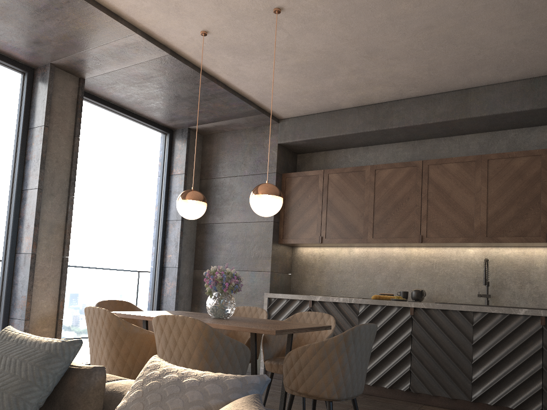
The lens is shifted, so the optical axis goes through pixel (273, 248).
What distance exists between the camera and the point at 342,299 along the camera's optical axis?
4934 millimetres

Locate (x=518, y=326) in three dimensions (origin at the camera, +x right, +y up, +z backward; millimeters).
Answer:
(2115, -679, -4066)

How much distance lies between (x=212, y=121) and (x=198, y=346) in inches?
153

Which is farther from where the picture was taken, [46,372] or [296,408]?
[296,408]

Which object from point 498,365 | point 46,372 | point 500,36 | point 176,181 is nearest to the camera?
point 46,372

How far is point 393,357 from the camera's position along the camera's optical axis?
463cm

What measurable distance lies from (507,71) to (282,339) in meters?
3.10

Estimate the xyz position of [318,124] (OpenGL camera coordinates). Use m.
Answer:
(0.51, 1.43, -5.43)

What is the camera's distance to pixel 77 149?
15.4 feet

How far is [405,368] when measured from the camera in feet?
15.0

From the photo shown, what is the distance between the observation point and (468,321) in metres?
4.28

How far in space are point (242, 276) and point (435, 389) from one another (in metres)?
2.53

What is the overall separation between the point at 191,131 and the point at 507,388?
4620 millimetres

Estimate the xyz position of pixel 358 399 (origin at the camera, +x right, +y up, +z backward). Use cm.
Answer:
(81, -144, -450)

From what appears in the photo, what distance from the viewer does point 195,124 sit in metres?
5.91

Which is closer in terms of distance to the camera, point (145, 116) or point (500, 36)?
point (500, 36)

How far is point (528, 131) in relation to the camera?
472cm

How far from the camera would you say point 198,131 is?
243 inches

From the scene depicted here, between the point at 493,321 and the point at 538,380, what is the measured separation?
0.59m

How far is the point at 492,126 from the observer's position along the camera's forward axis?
4757 mm

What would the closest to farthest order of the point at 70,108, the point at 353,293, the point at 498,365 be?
the point at 498,365, the point at 70,108, the point at 353,293

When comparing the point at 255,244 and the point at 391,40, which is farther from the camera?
the point at 255,244

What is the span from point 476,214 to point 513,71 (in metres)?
1.31
